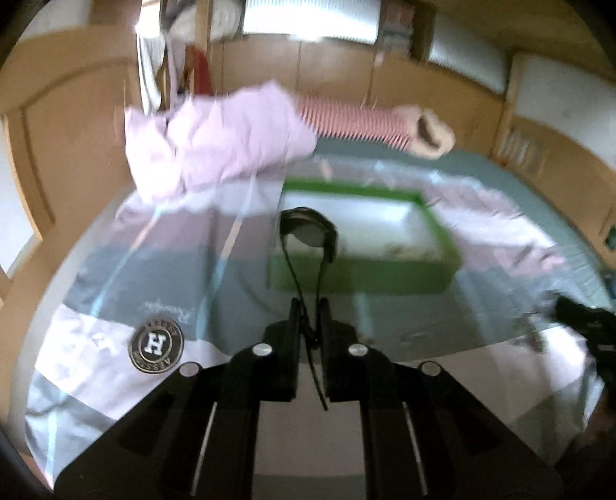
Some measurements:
<question>What is the depth value of the green box @ [366, 274]?</question>
<answer>The green box @ [366, 274] sits about 0.297 m away.</answer>
<question>Does the spot at pixel [278, 114] sit beyond the 0.3 m mark from the camera?</question>
<answer>yes</answer>
<question>Can you tell how far the spot at pixel [446, 323] is from the camera?</question>
<answer>Looks like 0.287 m.</answer>
